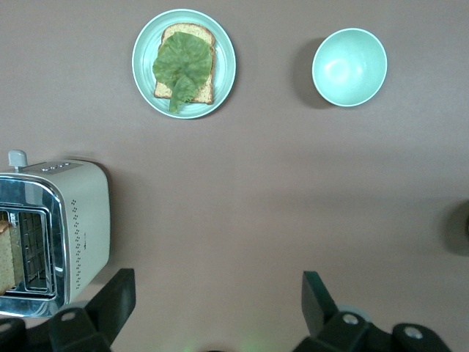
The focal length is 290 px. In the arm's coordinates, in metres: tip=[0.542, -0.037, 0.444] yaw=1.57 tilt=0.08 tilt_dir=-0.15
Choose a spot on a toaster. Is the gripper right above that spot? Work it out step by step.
Toaster: pixel (53, 236)
Spot straight below the gripper: (234, 172)
Offset right in the image ≈ -0.290 m
Offset up in the image ≈ -0.073 m
Image right, in the arm's axes = (cos(yaw), sin(yaw)) = (cos(1.57), sin(1.57)) = (0.001, 1.000)
Image up, in the arm's axes = (-sin(yaw), cos(yaw)) = (-1.000, 0.001)
Move = offset right × image right + offset up × image up = -0.290 × (0.001, 1.000) + (-0.073) × (-1.000, 0.001) = (0.073, -0.290) m
New position = tip + move = (0.542, -0.037) + (0.073, -0.290) = (0.615, -0.327) m
Distance to move = √(0.073² + (-0.290)²) = 0.299 m
Lined up (within 0.02 m)? 0.299 ≥ 0.02, so no
